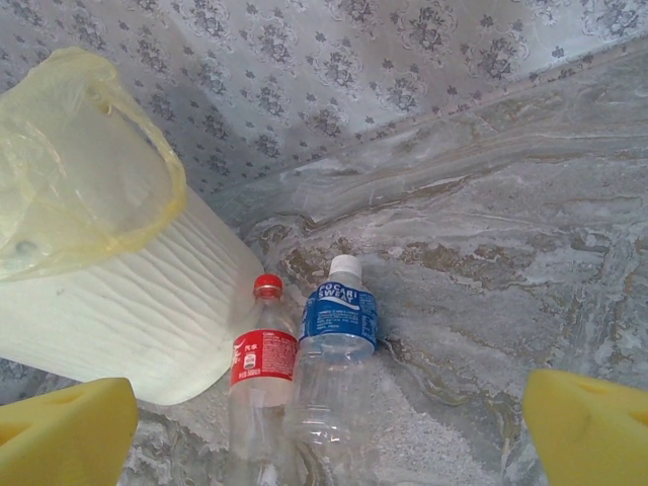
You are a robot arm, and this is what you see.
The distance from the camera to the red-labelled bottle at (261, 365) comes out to 33 cm.
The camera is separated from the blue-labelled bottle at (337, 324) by 31 cm.
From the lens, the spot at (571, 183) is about 34 cm away.
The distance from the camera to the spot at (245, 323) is 43 cm.
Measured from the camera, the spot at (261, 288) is 42 cm away.
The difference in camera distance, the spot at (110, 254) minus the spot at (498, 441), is 5 cm.
